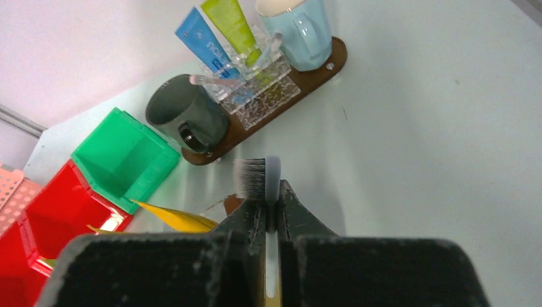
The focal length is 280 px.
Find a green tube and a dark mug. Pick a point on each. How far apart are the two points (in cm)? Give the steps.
Green tube: pixel (234, 30), depth ~ 35.8 cm
Dark mug: pixel (185, 114), depth ~ 34.9 cm
Difference across the image ~ 12.7 cm
Depth difference = 35.8 - 34.9 = 0.9 cm
Total distance = sqrt(difference across the image**2 + depth difference**2) = sqrt(12.7**2 + 0.9**2) = 12.7 cm
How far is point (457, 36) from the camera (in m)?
0.356
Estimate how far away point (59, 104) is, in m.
0.756
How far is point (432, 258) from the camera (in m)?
0.033
